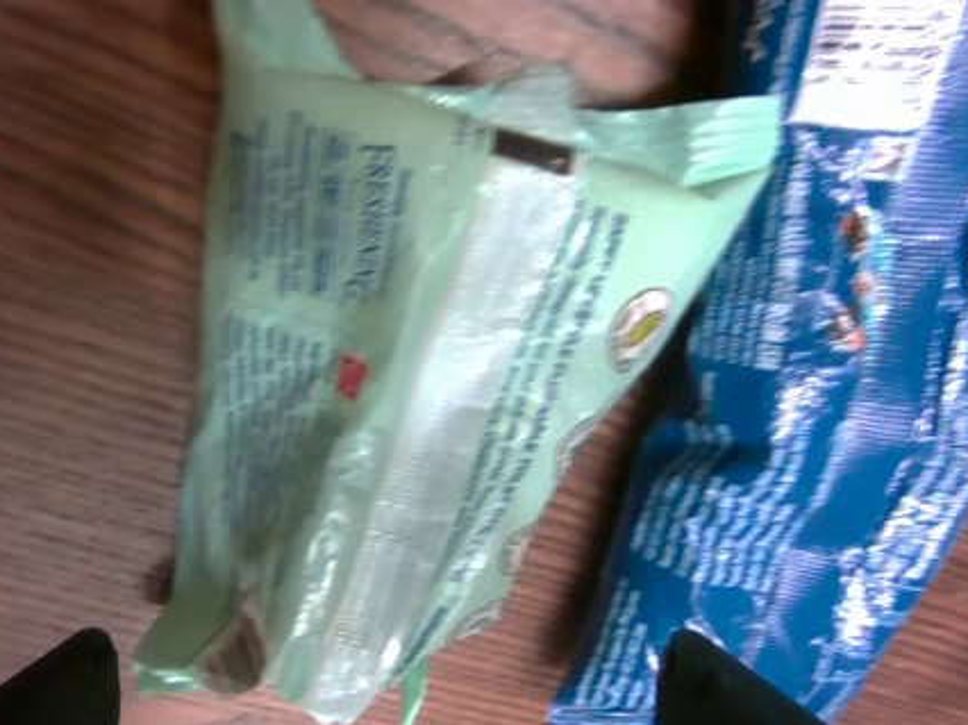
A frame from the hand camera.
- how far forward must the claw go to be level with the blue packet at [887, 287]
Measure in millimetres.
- Approx. 34 mm
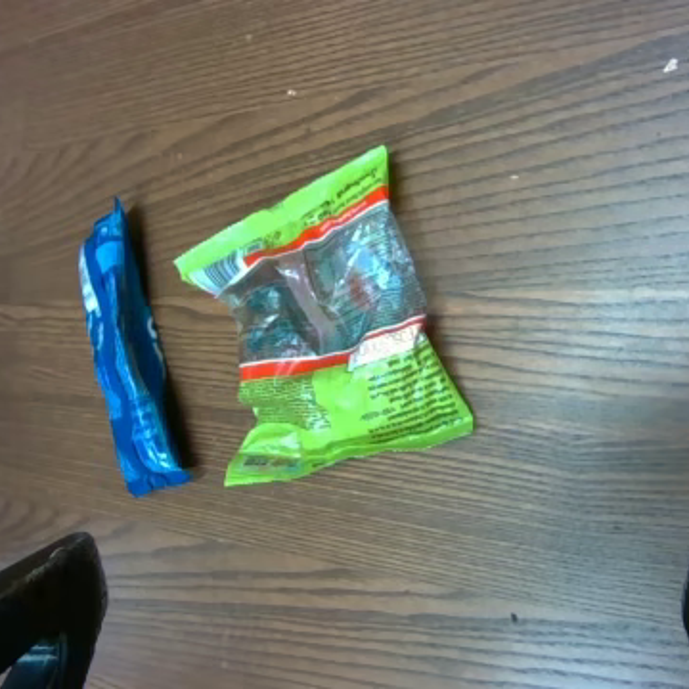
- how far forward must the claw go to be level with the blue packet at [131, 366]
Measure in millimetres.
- Approx. 284 mm
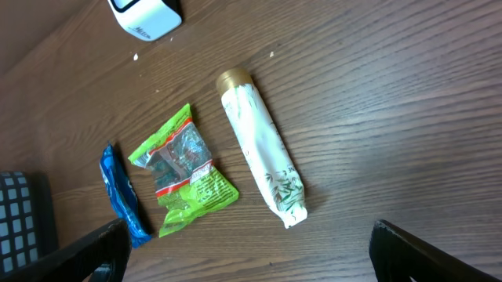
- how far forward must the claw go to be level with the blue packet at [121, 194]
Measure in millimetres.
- Approx. 296 mm
